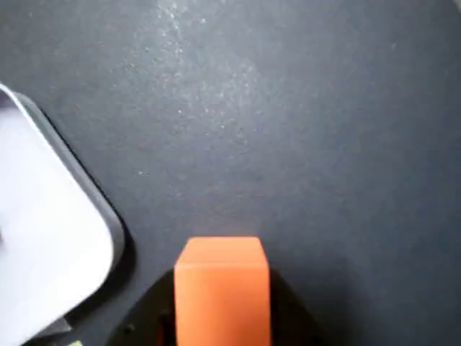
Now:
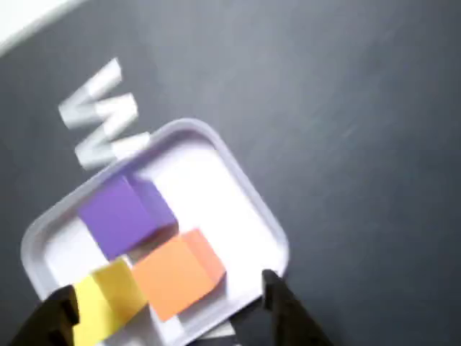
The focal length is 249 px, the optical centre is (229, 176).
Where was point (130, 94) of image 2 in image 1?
out of view
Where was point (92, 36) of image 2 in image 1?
out of view
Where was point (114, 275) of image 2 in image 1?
out of view
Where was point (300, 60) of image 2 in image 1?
out of view
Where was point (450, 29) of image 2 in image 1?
out of view
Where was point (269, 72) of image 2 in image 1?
out of view
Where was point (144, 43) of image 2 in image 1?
out of view
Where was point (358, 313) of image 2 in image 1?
hidden
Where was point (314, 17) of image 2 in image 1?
out of view
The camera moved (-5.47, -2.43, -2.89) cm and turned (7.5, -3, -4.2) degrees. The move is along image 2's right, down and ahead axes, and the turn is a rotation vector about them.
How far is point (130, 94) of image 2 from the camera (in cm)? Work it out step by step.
Same point in image 1: out of view, so can't triangulate
Estimated depth ≈ 14.6 cm
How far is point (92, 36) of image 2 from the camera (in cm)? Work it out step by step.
Same point in image 1: out of view, so can't triangulate
Estimated depth ≈ 14.7 cm
